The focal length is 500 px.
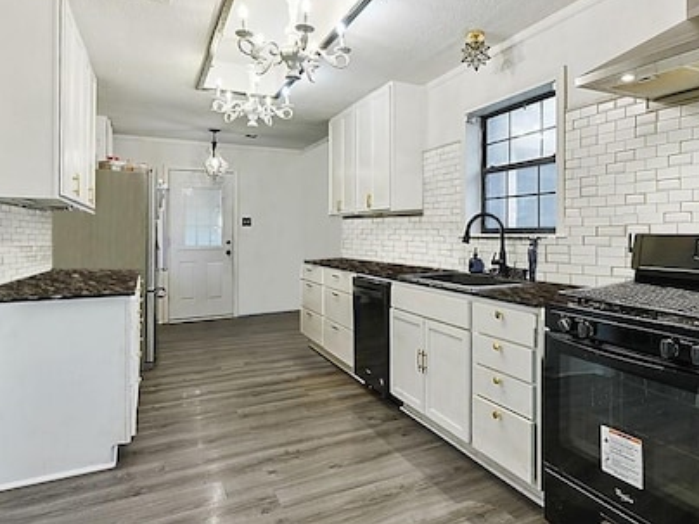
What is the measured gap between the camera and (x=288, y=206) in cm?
749

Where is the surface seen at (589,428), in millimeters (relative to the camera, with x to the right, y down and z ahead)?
(850, 586, 1683)

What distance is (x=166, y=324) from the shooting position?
6753 millimetres

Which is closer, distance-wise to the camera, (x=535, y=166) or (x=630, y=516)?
(x=630, y=516)

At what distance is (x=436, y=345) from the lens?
2.72 meters

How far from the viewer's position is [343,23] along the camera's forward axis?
9.31 feet

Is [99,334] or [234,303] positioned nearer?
[99,334]

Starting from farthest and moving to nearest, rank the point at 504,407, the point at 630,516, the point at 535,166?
the point at 535,166, the point at 504,407, the point at 630,516

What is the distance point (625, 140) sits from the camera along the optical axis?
2.27m

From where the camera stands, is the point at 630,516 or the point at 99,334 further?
the point at 99,334

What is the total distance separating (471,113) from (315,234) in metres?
4.19

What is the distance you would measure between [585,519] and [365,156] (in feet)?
11.5

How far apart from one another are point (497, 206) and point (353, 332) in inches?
56.1

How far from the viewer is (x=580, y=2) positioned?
2476 millimetres

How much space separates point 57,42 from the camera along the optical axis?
2.79m

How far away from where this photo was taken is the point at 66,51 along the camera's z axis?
2.96 metres

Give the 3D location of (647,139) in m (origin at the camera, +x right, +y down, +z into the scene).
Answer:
(1.39, -0.57, 2.15)

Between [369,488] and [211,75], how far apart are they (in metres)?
3.54

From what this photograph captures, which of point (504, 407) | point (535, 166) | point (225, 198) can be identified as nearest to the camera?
point (504, 407)

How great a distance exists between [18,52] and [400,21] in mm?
2002

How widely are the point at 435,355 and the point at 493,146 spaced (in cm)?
167

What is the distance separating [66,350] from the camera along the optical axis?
8.55ft

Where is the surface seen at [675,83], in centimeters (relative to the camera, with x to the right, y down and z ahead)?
(131, -72, 183)
